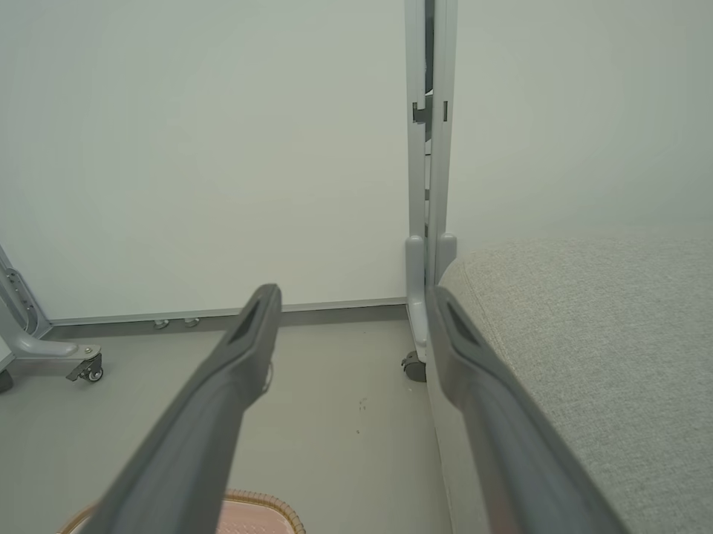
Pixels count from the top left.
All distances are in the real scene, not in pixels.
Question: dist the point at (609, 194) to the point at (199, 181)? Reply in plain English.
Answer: Between the point at (609, 194) and the point at (199, 181), the distance is 82.5 cm.

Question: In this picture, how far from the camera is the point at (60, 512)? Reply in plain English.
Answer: From the viewpoint of this photo, the point at (60, 512) is 54.7 cm away.

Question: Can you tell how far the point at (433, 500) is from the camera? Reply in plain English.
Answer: The camera sees the point at (433, 500) at a depth of 53.4 cm.

